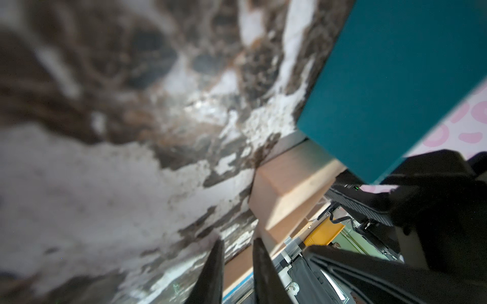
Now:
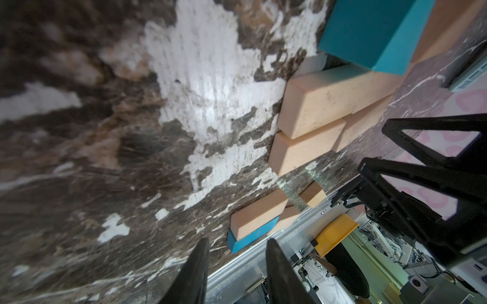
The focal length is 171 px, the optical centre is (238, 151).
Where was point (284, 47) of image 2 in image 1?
[247, 142]
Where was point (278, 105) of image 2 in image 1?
[247, 190]
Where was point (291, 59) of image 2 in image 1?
[259, 148]
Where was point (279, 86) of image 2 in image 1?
[245, 176]
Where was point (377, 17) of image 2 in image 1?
[380, 119]
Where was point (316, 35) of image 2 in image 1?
[293, 114]
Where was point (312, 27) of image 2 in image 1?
[286, 110]
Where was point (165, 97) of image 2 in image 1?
[33, 275]
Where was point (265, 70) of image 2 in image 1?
[221, 172]
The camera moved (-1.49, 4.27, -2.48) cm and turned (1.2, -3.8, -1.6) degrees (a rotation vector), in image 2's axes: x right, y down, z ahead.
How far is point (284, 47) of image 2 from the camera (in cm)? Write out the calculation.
Match in image 1: (247, 142)
Lens distortion: small, but non-square pixels can throw off triangulation
Depth by eye ≈ 7.7 cm
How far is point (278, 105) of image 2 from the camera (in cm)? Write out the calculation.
Match in image 1: (247, 190)
Lens distortion: small
Without the rotation = (247, 190) rotated by (-1.2, 3.8, 1.6) degrees = (257, 194)
Shift in y = 194 - 105 = 89 px
Pixels from centre = 194 - 151 = 43 px
Depth = (focal length · move down - pixels from centre · move ahead) / shift = (171 · 4.27 - 43 · (-2.48)) / 89 = (730.17 - (-106.64)) / 89 = 836.81 / 89 = 9.4 cm
